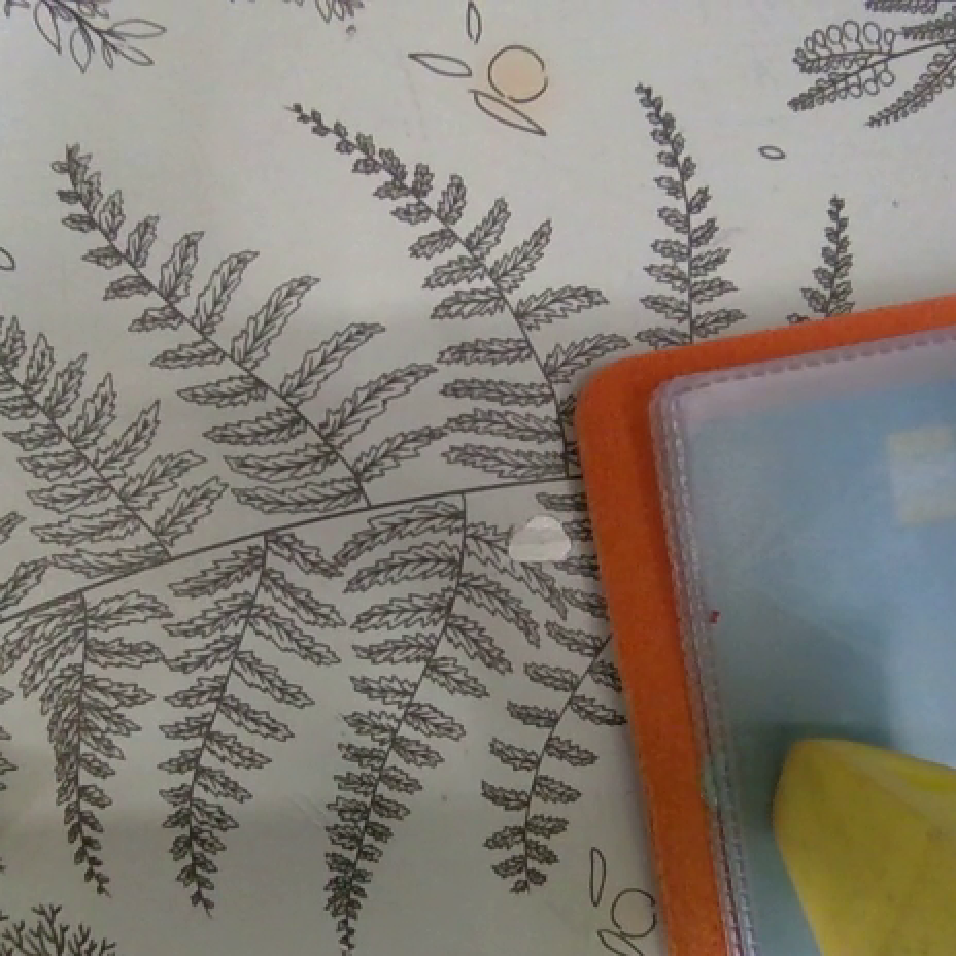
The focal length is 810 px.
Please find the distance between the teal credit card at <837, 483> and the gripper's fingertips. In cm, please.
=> 6.7
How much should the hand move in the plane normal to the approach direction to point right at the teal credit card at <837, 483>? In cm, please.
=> 5.6 to the right; 3.1 up
